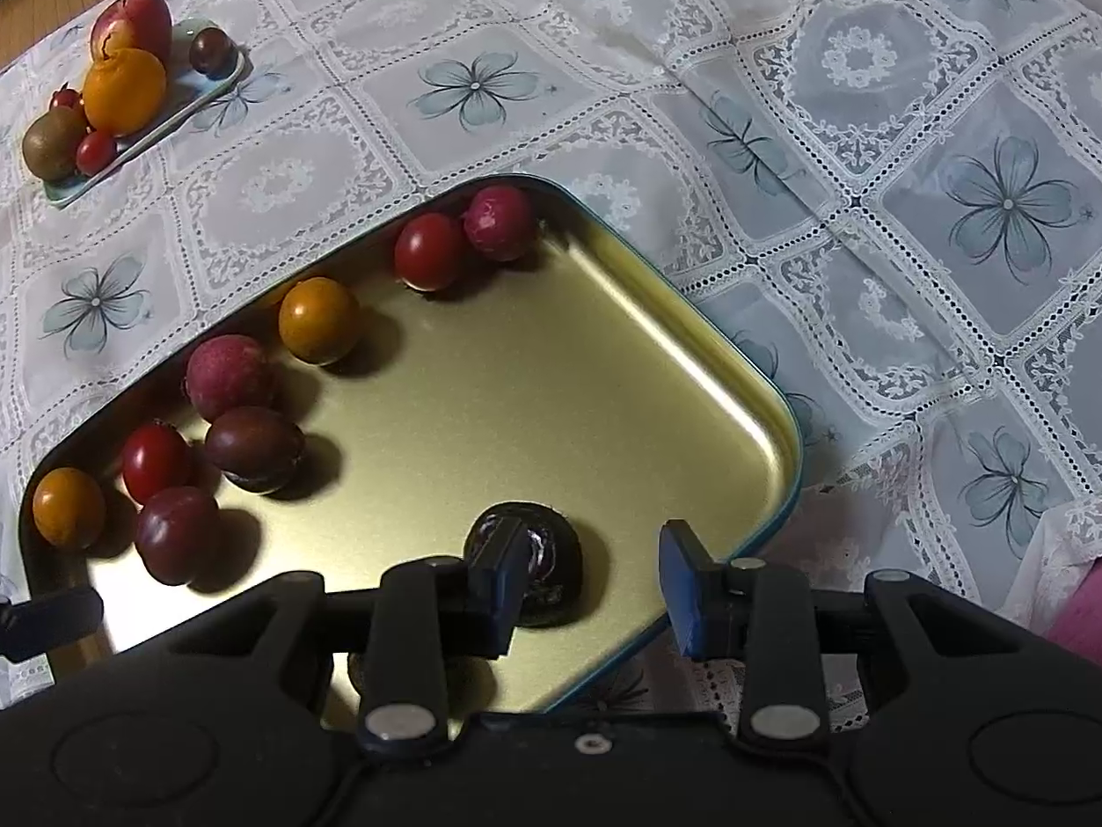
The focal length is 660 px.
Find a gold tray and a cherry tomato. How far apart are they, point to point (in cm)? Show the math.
Gold tray: at (568, 382), depth ~ 28.4 cm
Cherry tomato: at (431, 239), depth ~ 28.8 cm
Difference in the image plane ~ 9.0 cm
Depth difference = 28.8 - 28.4 = 0.4 cm
Straight-line distance = sqrt(difference in the image plane**2 + depth difference**2) = sqrt(9.0**2 + 0.4**2) = 9.0 cm
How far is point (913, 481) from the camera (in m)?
0.292
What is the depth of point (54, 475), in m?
0.219
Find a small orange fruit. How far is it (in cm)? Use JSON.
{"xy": [318, 318], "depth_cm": 26.2}
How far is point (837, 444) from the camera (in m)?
0.299
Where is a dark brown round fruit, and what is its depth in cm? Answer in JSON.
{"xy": [255, 446], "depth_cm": 23.4}
